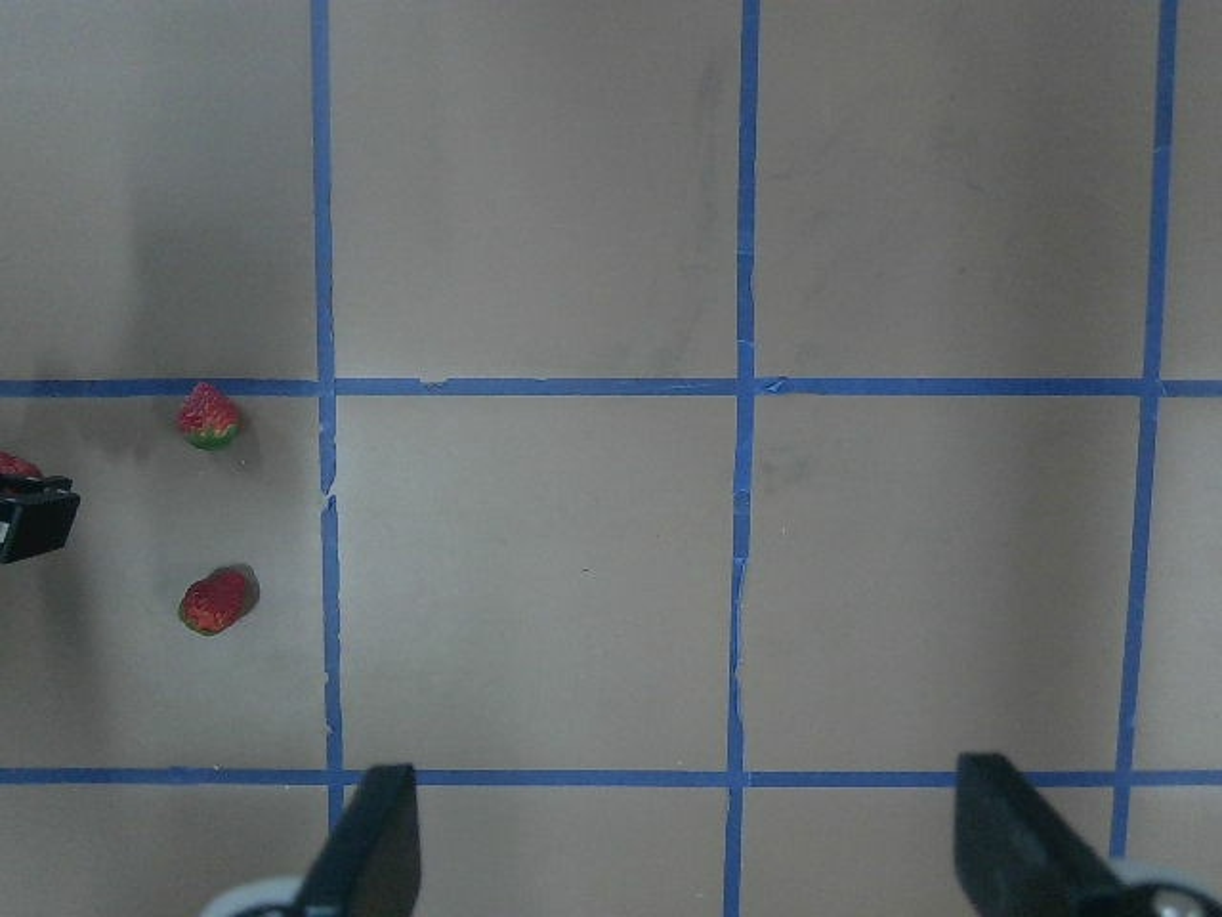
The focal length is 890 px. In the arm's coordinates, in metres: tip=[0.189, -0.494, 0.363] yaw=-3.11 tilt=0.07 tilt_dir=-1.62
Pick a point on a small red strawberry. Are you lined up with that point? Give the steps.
Small red strawberry: at (210, 415)
Spot straight below the gripper: (638, 537)
Error right in the image ~ -0.237 m
Error up in the image ~ 0.079 m
Image right, in the arm's axes = (cos(yaw), sin(yaw)) = (cos(-3.11), sin(-3.11)) = (-1.000, -0.032)
Image up, in the arm's axes = (-sin(yaw), cos(yaw)) = (0.032, -1.000)
Move = error right * image right + error up * image up = -0.237 * (-1.000, -0.032) + 0.079 * (0.032, -1.000) = (0.240, -0.071) m
Target = tip + move = (0.189, -0.494) + (0.240, -0.071) = (0.429, -0.565) m
Length of the move = sqrt(0.240**2 + (-0.071)**2) = 0.250 m
Lined up (within 0.02 m)? 0.250 >= 0.02, so no
